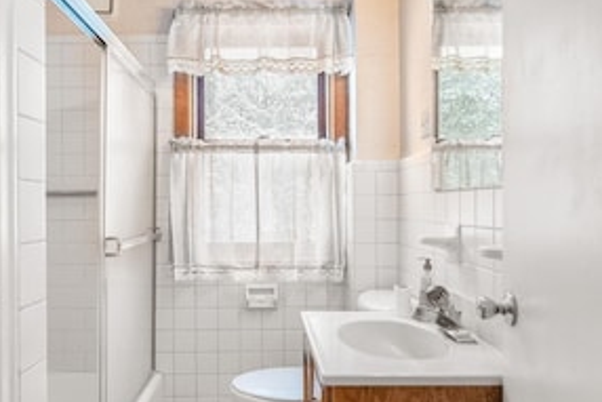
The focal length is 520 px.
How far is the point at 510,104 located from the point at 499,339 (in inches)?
27.2

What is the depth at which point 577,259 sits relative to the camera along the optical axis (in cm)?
78

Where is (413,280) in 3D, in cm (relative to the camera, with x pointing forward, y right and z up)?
(215, 44, -33)

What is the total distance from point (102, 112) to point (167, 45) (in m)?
0.77

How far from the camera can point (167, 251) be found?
2.58 meters

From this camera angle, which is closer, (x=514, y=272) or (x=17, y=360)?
(x=17, y=360)

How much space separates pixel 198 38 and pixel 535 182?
6.53 ft

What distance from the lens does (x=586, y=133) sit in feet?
2.50

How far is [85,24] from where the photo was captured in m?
1.73

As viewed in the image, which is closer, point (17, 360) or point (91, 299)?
point (17, 360)

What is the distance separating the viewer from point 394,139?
2472 millimetres

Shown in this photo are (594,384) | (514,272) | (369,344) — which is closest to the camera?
(594,384)

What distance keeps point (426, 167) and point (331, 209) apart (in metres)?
0.63

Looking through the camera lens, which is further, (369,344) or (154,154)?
(154,154)

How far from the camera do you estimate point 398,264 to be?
2463 millimetres

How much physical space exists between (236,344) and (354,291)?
25.4 inches

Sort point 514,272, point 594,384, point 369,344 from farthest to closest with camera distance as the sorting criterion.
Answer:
point 369,344
point 514,272
point 594,384

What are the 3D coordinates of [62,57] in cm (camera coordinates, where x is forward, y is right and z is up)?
(184, -89, 53)

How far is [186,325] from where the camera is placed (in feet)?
8.37

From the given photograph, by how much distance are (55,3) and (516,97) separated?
4.30 feet

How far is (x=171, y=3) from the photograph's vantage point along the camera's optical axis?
2564mm

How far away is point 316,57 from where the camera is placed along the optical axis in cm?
256

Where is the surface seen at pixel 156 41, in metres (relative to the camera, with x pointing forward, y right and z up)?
(2.57, -0.74, 0.81)
